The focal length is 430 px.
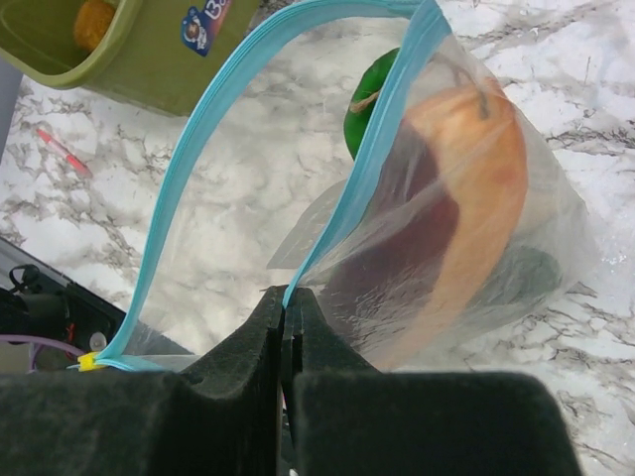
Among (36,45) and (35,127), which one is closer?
(36,45)

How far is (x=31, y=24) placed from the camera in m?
0.483

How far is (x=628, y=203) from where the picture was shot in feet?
1.048

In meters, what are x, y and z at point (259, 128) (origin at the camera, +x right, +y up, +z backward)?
(-0.063, 0.118, -0.462)

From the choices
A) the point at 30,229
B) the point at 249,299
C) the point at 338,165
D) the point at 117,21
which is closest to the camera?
the point at 117,21

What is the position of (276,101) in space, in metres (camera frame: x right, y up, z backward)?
(-0.044, 0.144, -0.455)

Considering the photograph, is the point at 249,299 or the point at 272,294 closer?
the point at 272,294

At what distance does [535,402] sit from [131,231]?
56.2cm

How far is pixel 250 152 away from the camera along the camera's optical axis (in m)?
0.465

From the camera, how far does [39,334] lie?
524 millimetres

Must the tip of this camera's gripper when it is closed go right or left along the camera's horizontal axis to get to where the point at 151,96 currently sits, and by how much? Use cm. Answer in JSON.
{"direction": "left", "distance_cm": 15.1}

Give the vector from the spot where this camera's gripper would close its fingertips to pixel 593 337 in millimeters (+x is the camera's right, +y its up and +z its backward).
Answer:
(217, -56, -174)

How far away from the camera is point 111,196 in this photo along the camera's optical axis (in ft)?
1.816

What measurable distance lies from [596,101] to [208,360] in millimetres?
367

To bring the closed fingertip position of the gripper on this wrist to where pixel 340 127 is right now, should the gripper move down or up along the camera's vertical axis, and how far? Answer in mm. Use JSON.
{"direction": "up", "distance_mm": 127}

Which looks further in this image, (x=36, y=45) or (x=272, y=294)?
(x=36, y=45)

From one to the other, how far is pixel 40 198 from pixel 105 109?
0.575 ft

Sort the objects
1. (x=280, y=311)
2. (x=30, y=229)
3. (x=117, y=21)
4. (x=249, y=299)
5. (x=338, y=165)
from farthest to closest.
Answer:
1. (x=30, y=229)
2. (x=249, y=299)
3. (x=338, y=165)
4. (x=117, y=21)
5. (x=280, y=311)

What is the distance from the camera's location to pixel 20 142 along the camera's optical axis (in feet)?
2.133

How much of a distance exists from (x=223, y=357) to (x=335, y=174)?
350 millimetres

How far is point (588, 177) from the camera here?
1.086ft

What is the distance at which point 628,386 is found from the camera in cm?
31.2

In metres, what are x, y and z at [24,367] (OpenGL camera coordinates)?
(-0.426, -0.188, -0.609)

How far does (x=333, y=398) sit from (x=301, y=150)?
0.420 metres

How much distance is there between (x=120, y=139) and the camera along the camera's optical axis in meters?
0.554

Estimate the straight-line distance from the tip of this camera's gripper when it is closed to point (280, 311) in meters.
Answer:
0.034
